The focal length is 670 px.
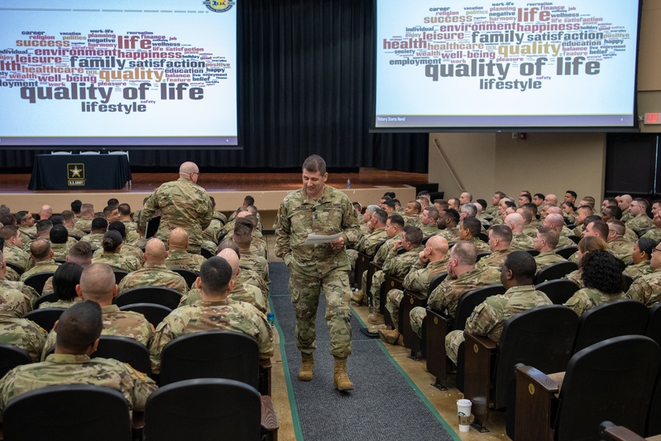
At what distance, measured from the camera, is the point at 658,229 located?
7.63 meters

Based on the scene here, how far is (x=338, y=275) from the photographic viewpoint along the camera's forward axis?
15.5 feet

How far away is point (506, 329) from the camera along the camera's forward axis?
140 inches

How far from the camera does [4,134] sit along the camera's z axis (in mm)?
12378

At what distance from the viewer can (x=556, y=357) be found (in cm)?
377

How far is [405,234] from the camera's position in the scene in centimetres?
612

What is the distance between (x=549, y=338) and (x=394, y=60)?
363 inches

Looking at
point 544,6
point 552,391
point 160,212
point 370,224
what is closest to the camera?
point 552,391

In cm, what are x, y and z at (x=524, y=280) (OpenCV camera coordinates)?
(112, 35, 392)

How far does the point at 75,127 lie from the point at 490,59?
25.2 feet

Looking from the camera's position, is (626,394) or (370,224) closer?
(626,394)

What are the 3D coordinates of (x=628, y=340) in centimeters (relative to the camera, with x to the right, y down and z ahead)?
(125, 50, 284)

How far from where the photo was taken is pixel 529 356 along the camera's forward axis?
3.71 meters

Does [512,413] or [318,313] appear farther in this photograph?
[318,313]

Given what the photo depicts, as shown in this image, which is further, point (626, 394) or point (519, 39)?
point (519, 39)

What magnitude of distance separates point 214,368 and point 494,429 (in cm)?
184

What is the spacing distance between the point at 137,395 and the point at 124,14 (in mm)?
11175

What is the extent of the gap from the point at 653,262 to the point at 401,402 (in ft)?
6.48

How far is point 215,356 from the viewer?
3018 millimetres

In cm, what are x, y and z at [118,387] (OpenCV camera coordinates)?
(-79, 62, 248)

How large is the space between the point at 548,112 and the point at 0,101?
32.5 ft

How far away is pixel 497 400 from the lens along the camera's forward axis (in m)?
3.82

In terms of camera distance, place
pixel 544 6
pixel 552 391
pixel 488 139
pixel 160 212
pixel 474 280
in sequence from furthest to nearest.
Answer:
pixel 488 139 → pixel 544 6 → pixel 160 212 → pixel 474 280 → pixel 552 391
